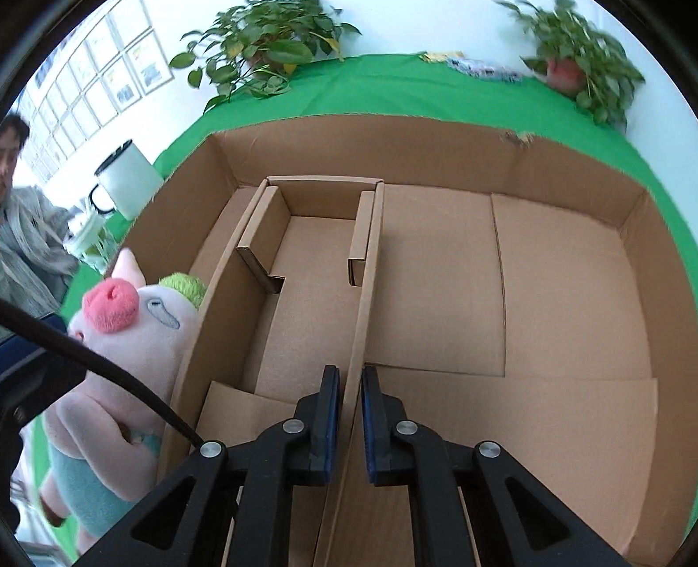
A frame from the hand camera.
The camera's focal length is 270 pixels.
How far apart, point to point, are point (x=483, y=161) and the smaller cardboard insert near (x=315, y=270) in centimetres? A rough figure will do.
16 centimetres
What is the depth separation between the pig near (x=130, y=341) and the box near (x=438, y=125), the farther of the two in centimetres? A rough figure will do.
8 centimetres
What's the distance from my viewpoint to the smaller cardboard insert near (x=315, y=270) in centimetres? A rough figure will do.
15 centimetres
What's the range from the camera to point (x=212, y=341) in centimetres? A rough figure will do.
12 centimetres
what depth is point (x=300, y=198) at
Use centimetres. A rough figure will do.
17 centimetres
